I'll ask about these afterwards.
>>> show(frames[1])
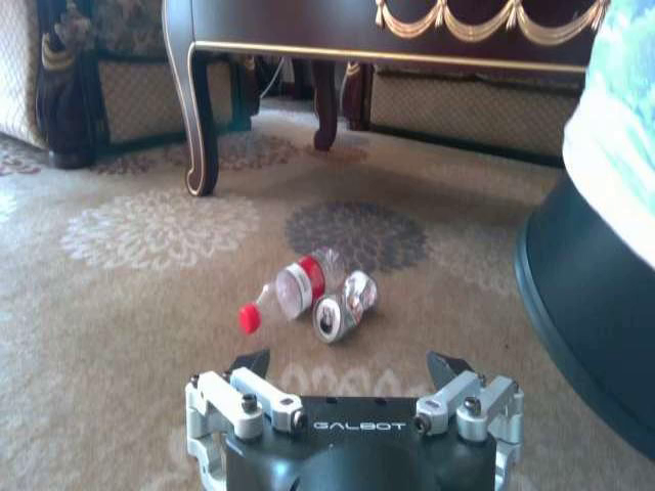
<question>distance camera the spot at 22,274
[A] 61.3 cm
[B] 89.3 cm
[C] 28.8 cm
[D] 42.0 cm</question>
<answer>A</answer>
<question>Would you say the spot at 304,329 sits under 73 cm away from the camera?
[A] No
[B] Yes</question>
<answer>B</answer>
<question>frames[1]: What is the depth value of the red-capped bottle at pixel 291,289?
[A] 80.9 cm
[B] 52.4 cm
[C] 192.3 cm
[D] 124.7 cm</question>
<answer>B</answer>
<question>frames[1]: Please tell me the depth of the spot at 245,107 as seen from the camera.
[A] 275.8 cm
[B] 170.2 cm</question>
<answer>B</answer>
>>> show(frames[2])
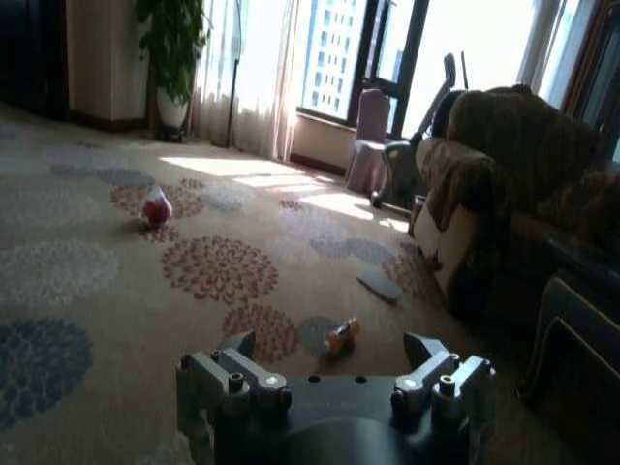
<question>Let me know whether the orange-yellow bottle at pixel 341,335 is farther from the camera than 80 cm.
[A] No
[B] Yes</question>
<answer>B</answer>
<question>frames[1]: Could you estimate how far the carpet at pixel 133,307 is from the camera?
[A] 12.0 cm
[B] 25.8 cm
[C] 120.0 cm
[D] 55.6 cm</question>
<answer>D</answer>
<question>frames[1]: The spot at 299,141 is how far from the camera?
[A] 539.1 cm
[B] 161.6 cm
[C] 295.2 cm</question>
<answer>B</answer>
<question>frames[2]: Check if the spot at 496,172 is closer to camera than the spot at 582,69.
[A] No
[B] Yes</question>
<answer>B</answer>
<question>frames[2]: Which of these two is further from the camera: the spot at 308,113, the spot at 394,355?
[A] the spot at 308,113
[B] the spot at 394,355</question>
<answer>A</answer>
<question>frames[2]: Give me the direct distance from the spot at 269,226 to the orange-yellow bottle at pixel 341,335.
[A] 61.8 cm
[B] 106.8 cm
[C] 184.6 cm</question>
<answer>B</answer>
